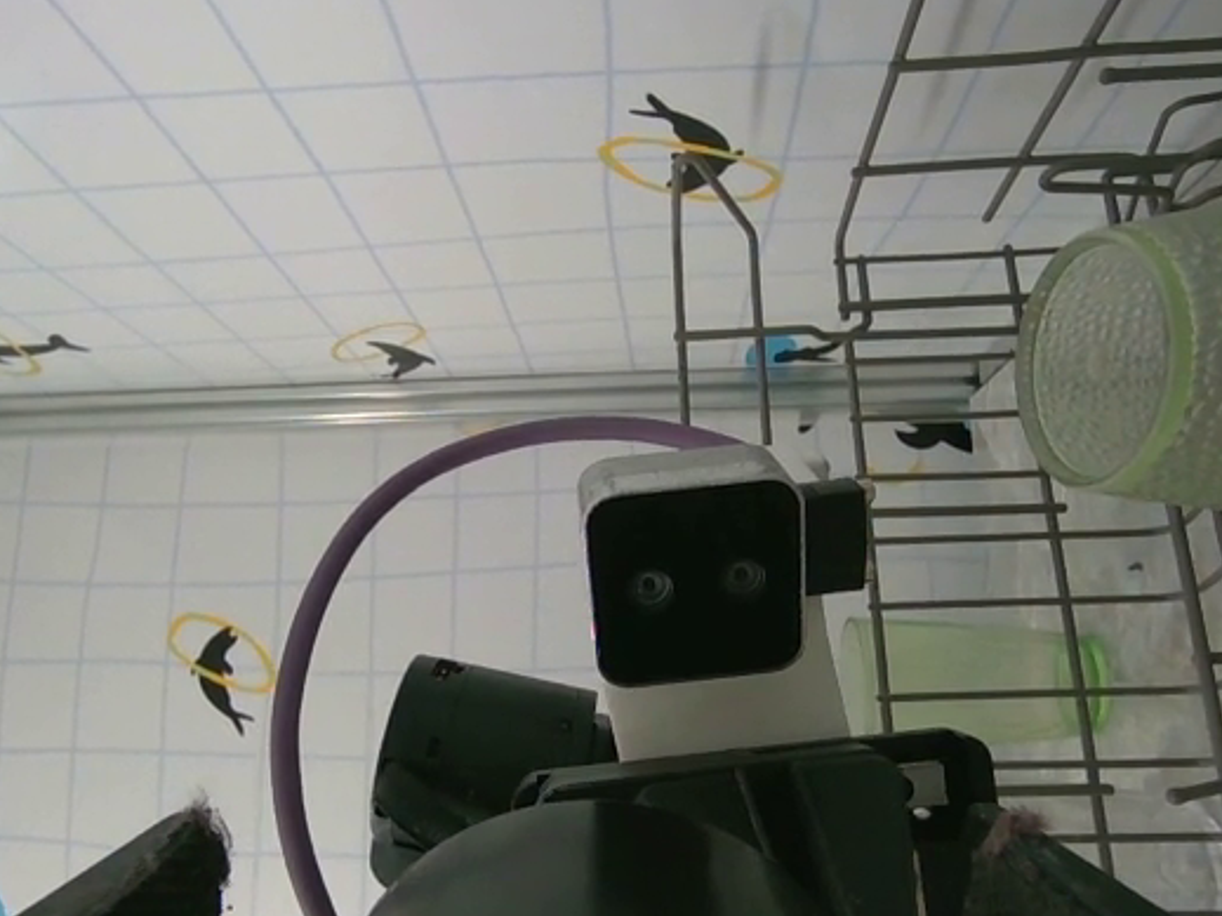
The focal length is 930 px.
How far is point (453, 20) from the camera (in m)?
0.395
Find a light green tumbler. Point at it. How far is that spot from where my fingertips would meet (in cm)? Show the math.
Where the fingertips would meet: at (586, 860), depth: about 9.5 cm
Light green tumbler: at (1166, 323), depth: about 17.5 cm
Forward = object depth - fingertip depth = 17.5 - 9.5 = 8.0 cm
Right of the fingertips: about 11.3 cm
Down from the fingertips: about -7.3 cm
Total distance = sqrt(forward^2 + right^2 + down^2) = sqrt(8.0^2 + 11.3^2 + (-7.3)^2) = 15.7 cm
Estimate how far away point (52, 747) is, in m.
0.844
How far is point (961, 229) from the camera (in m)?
0.568
